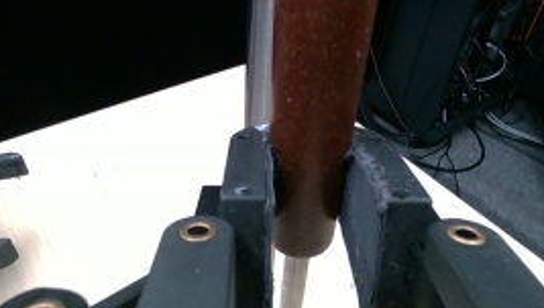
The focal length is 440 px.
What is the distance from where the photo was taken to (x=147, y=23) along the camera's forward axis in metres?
0.967

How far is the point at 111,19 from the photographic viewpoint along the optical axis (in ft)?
2.976

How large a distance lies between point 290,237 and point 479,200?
61.49 inches

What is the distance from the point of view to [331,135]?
8.5cm

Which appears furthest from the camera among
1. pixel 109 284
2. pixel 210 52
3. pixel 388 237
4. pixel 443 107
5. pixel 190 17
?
pixel 443 107

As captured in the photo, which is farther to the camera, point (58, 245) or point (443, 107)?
point (443, 107)

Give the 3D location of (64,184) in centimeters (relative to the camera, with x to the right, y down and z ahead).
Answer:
(-23.8, 3.5, 50.4)

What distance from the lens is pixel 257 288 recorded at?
78 millimetres

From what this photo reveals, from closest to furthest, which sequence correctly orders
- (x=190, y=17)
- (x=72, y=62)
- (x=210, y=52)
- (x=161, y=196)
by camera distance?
(x=161, y=196) < (x=72, y=62) < (x=190, y=17) < (x=210, y=52)

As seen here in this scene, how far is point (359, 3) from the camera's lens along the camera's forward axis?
7.0cm

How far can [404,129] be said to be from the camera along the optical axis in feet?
5.315

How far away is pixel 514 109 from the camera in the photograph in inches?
73.27

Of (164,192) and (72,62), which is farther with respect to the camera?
(72,62)

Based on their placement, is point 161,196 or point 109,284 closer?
point 109,284

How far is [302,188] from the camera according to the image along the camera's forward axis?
3.64 inches

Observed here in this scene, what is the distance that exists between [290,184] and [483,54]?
66.83 inches

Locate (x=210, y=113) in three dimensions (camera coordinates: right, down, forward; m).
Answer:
(-0.086, -0.057, 0.618)

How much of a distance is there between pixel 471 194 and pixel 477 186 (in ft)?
0.183

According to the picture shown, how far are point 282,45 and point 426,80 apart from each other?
149.3cm

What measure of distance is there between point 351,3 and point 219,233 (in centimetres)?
4.2

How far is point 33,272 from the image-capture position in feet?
1.378

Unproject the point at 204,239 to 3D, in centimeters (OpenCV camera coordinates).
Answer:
(-1.0, 1.3, 6.8)

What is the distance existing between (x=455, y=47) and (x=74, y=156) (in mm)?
1168
